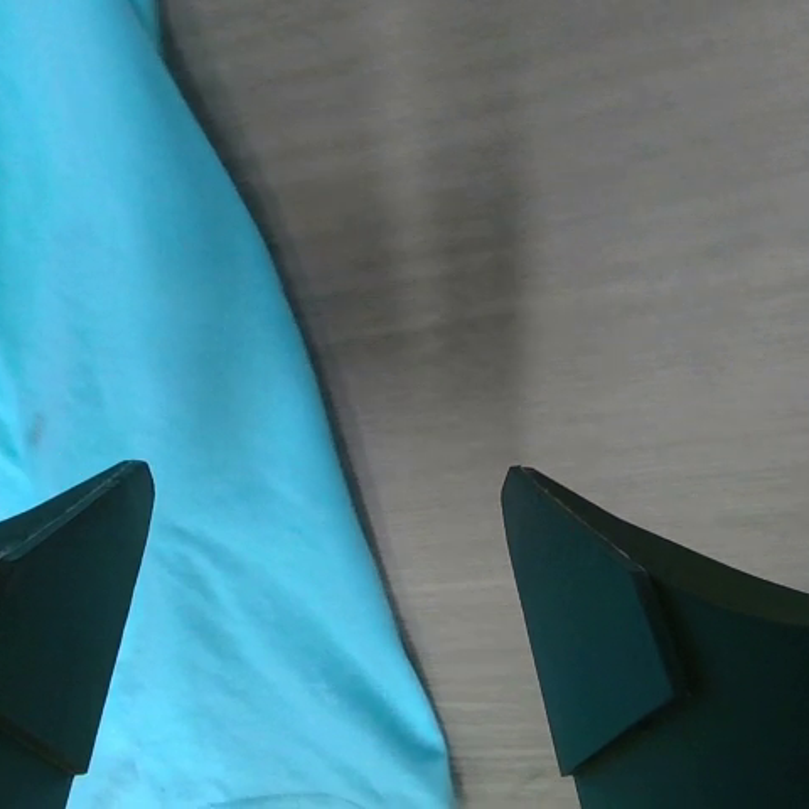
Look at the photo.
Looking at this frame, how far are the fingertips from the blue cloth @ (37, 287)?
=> 11.2 centimeters
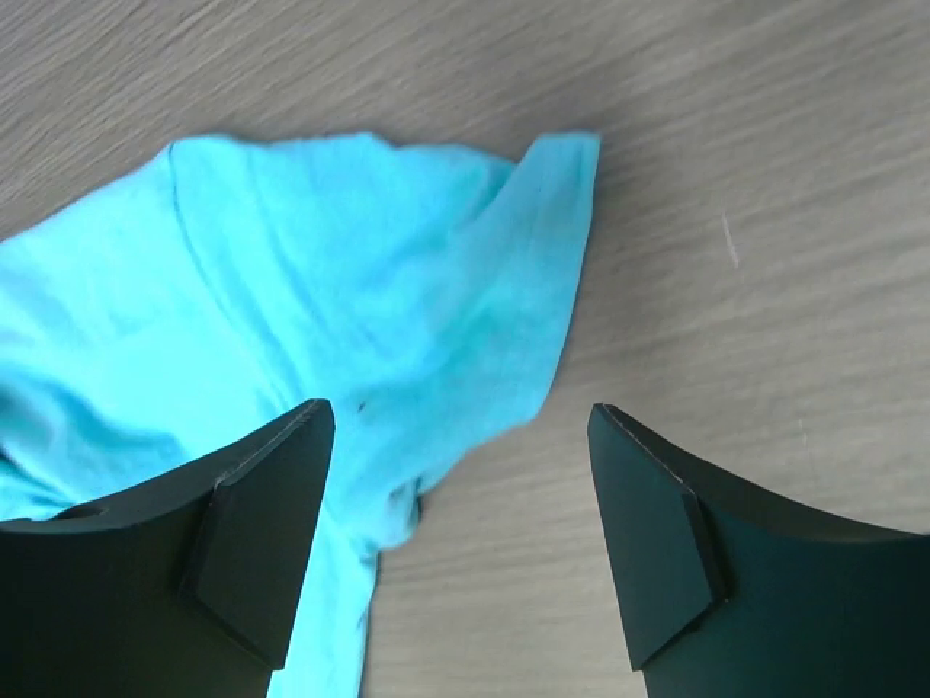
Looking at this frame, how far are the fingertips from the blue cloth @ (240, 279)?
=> 12.5 centimeters
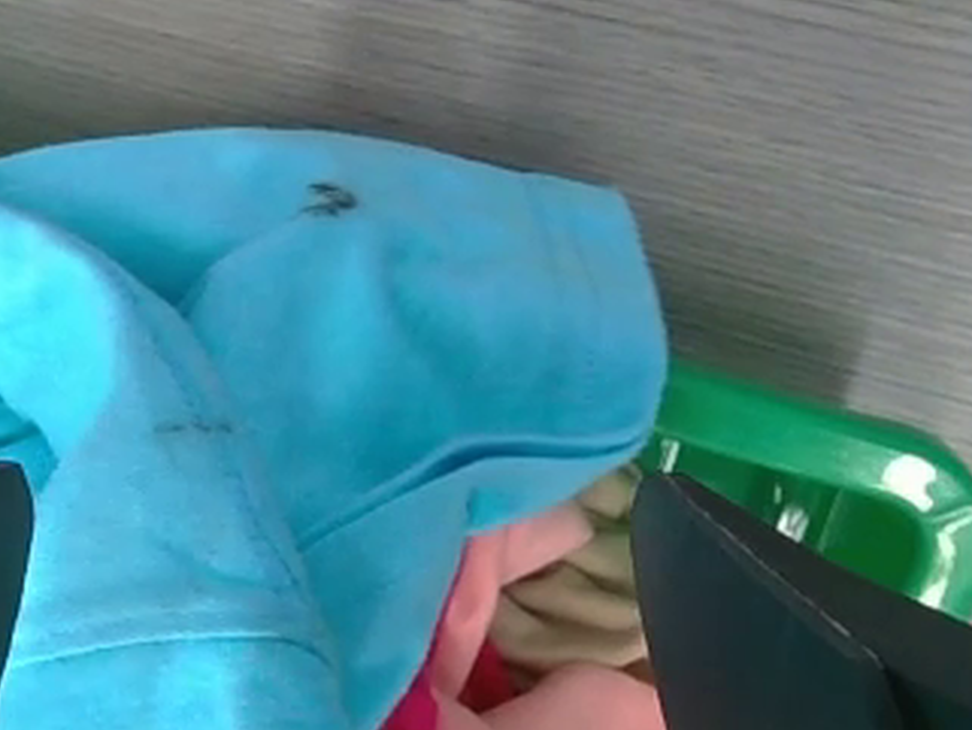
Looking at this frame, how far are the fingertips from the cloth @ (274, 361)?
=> 4.8 centimeters
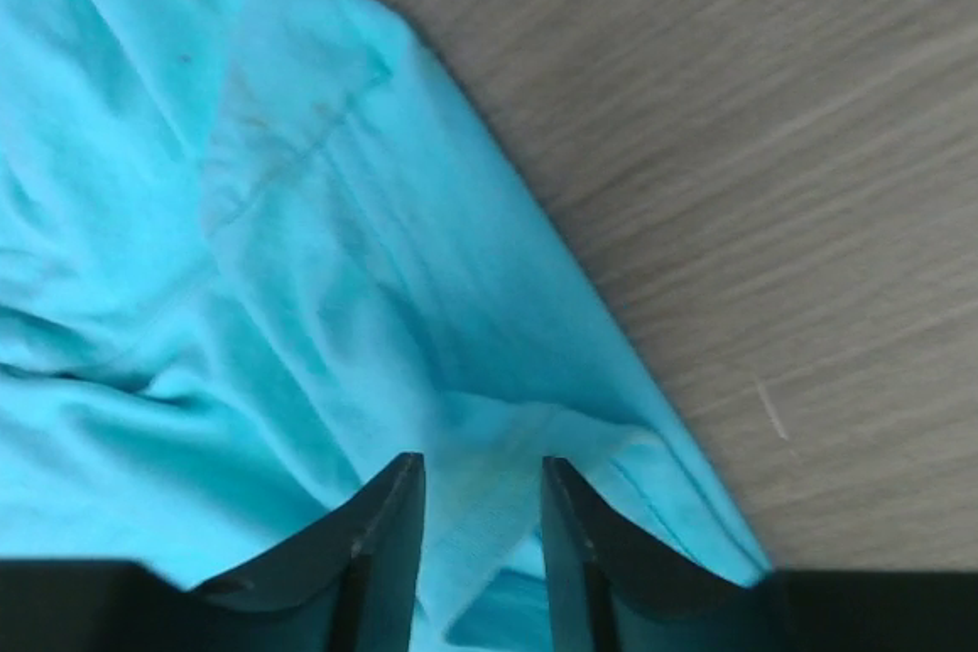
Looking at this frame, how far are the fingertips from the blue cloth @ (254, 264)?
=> 8.3 centimeters
